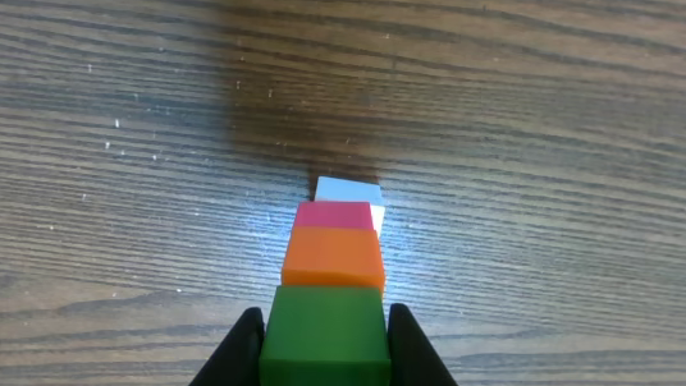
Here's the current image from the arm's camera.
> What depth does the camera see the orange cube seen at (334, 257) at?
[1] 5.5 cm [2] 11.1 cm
[2] 11.1 cm
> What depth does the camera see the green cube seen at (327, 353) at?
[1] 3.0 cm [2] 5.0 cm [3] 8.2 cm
[3] 8.2 cm
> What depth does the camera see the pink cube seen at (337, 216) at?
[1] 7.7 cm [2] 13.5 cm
[2] 13.5 cm
